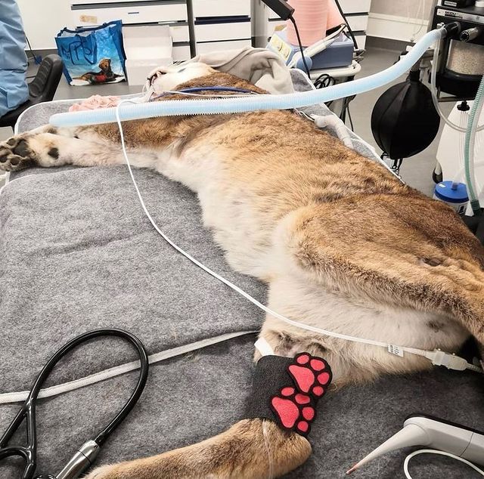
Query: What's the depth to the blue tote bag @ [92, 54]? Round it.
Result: 3.8 m.
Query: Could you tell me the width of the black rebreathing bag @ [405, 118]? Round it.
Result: 0.2 m.
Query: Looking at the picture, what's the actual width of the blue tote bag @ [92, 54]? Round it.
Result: 0.4 m.
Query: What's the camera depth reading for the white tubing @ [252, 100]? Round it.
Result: 1.7 m.
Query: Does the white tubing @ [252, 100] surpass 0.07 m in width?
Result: No.
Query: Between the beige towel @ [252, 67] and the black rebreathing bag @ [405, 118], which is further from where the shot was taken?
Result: The beige towel.
